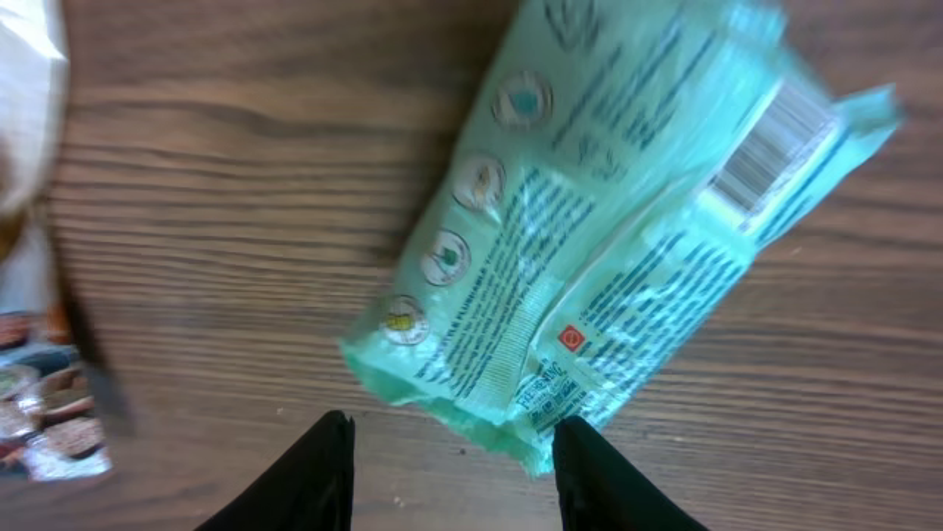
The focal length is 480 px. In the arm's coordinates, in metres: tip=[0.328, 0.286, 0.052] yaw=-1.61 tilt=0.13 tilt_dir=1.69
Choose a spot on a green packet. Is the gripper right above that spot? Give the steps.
Green packet: at (659, 139)
Where the gripper would land: (492, 297)
Gap right in the picture ≈ 0.033 m
Gap up in the picture ≈ 0.054 m
Picture right, in the arm's axes = (cos(yaw), sin(yaw)) = (cos(-1.61), sin(-1.61)) = (-0.039, -0.999)
Picture up, in the arm's axes = (-sin(yaw), cos(yaw)) = (0.999, -0.039)
Move = gap right * picture right + gap up * picture up = 0.033 * (-0.039, -0.999) + 0.054 * (0.999, -0.039) = (0.053, -0.035) m
Goal = tip + move = (0.328, 0.286) + (0.053, -0.035) = (0.381, 0.251) m
Length of the move = sqrt(0.053^2 + (-0.035)^2) = 0.064 m
Lined up (within 0.02 m)? 0.064 >= 0.02, so no
